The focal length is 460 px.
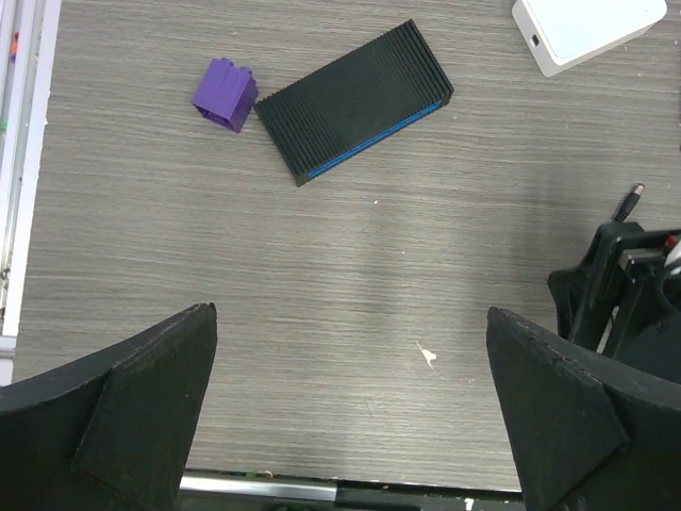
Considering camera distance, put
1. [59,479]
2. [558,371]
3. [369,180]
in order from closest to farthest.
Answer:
1. [59,479]
2. [558,371]
3. [369,180]

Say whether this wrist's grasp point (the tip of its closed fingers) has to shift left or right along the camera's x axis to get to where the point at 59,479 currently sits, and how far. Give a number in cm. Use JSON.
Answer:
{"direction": "left", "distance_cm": 4.7}

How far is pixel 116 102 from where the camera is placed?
0.374 m

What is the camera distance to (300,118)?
34.4 centimetres

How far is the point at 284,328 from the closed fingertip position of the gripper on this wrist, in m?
0.219

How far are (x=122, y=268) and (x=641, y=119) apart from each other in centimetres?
43.4

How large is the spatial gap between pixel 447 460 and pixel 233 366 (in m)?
0.181

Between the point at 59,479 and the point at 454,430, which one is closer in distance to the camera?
the point at 59,479

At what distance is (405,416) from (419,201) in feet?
0.552

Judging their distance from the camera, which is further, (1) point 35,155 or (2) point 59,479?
(1) point 35,155

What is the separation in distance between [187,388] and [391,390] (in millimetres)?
254

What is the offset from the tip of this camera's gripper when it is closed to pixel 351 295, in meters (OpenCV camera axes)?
(0.006, 0.013, 0.211)

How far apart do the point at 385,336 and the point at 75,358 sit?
0.792 ft

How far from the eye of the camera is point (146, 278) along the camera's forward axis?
1.194 ft

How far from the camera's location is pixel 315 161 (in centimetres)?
34.2

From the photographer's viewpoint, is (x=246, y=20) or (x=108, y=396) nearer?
(x=108, y=396)

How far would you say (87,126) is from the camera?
1.223 ft

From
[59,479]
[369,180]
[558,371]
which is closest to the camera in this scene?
[59,479]

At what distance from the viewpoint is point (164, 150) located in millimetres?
370

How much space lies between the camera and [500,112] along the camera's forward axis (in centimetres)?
36.8

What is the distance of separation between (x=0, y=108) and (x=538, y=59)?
1.487 feet

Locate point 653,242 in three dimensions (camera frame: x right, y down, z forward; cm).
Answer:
(16.7, -0.7, 23.6)

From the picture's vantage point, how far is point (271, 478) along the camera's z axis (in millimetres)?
354

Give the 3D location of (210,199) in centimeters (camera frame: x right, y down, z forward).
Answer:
(-10.3, -4.4, 36.7)

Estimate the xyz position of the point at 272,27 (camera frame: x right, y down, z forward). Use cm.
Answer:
(-5.5, -18.6, 37.6)

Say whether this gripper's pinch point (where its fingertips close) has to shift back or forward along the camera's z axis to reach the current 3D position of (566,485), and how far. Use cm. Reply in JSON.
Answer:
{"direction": "back", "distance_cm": 5.9}

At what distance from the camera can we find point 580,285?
295mm
